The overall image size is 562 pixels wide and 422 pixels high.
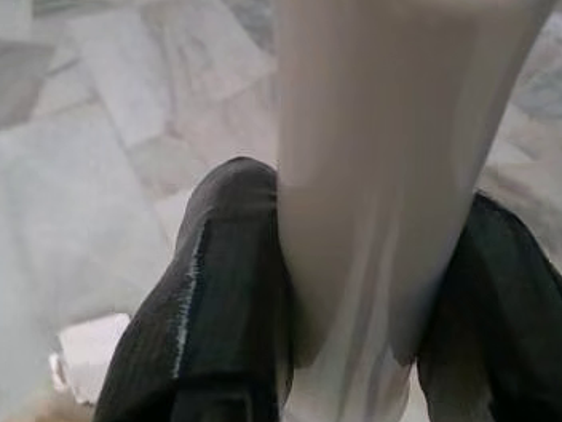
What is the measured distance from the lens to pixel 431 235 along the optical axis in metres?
0.068

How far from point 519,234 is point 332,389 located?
3.3 centimetres

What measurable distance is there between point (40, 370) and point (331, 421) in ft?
2.521

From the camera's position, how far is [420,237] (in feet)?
0.222

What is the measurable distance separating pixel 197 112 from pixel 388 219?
1008 mm

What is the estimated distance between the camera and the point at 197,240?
0.076 meters

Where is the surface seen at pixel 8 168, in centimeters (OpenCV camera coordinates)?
(-40.0, -6.3, 95.9)

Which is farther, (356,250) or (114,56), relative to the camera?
(114,56)

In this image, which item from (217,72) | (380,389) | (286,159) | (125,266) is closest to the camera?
(286,159)

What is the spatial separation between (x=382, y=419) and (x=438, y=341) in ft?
0.083

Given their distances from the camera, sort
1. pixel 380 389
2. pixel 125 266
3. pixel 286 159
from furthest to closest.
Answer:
pixel 125 266, pixel 380 389, pixel 286 159

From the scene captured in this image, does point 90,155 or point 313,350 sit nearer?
point 313,350

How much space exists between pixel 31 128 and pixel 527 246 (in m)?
1.030

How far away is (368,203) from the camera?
64 mm

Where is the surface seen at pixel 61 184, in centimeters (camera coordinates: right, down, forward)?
(-31.8, -3.9, 94.7)

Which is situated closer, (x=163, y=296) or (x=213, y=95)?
(x=163, y=296)

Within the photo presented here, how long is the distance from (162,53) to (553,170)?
0.686m

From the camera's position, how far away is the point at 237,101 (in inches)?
42.16

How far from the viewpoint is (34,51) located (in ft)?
3.647

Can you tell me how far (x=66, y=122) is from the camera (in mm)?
1019

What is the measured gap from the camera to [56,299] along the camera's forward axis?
845 mm

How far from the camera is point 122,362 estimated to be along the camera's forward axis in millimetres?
64

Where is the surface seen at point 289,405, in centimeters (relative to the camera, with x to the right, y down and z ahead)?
(0.1, 2.8, 9.6)
